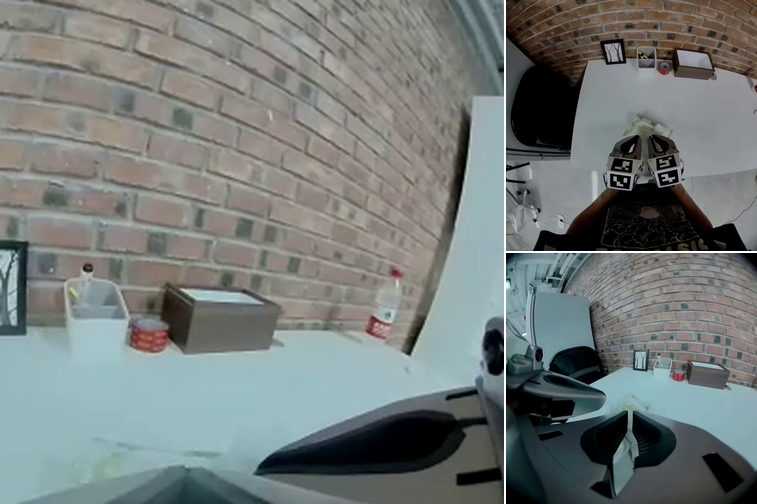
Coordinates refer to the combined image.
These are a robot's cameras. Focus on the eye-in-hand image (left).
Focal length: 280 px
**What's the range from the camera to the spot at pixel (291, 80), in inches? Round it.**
Seen from the camera, the spot at pixel (291, 80) lies at a depth of 26 inches.

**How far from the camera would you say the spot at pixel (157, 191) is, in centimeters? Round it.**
The spot at pixel (157, 191) is at a depth of 50 centimeters.

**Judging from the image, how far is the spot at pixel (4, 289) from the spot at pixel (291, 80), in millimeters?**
Going straight from the spot at pixel (4, 289) to the spot at pixel (291, 80) covers 717 millimeters.

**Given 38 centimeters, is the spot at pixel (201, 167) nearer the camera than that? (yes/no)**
No

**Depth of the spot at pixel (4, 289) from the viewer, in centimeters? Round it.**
The spot at pixel (4, 289) has a depth from the camera of 33 centimeters.

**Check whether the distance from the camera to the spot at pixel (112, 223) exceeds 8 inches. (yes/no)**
Yes

